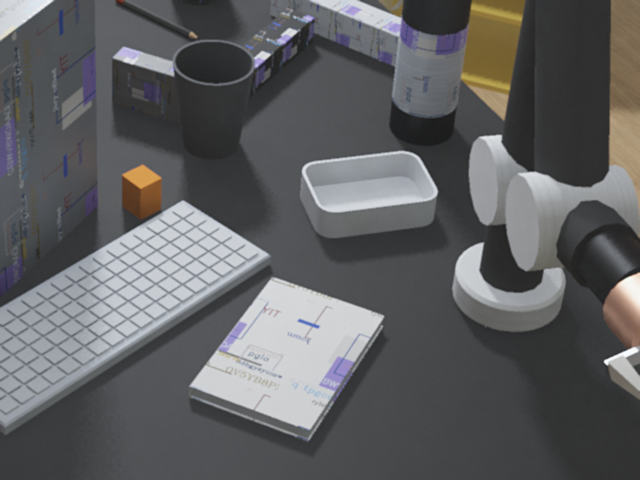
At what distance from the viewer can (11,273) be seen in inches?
68.05

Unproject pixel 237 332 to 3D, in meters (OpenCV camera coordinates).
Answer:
(-0.081, 0.091, 1.687)

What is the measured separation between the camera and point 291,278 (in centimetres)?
178.0

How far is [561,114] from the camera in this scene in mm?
1492

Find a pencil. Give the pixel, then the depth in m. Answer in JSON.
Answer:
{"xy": [157, 18], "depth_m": 2.143}

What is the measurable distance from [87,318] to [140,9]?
59.7 cm

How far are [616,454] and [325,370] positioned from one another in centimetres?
28.7

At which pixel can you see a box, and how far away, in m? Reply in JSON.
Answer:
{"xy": [144, 84], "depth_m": 1.967}

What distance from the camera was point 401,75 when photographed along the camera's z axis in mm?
1941

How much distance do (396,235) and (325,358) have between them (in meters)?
0.23

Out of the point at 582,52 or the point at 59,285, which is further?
the point at 59,285

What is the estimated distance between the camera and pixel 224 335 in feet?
5.59

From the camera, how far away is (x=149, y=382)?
1.65 m

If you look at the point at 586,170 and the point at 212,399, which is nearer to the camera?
the point at 586,170

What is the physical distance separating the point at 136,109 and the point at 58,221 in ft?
0.84

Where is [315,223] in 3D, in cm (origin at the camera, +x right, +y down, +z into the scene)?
(-0.5, -1.8, 184.0)

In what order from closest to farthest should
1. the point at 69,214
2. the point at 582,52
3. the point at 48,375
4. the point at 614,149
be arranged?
the point at 582,52 → the point at 48,375 → the point at 69,214 → the point at 614,149

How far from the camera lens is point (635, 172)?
3281mm

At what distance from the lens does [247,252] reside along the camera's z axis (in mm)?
1781
